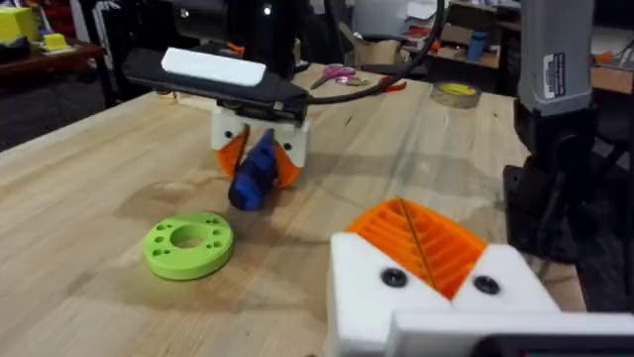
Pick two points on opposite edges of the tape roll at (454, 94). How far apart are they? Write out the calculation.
True size ≈ 10.2 cm
Opposite edges: (432, 91), (479, 99)
Size in the image = √((479 - 432)² + (99 - 91)²) = 48 px
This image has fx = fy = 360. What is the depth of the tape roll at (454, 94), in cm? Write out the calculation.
Distance = focal length × true size / size in the image = 360 × 10.2 / 48 = 76.5 cm
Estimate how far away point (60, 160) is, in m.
0.52
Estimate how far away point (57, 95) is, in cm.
296.8
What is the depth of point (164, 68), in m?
0.29
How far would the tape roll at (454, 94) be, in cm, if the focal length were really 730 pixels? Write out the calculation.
Distance = focal length × true size / size in the image = 730 × 10.2 / 48 = 155.1 cm
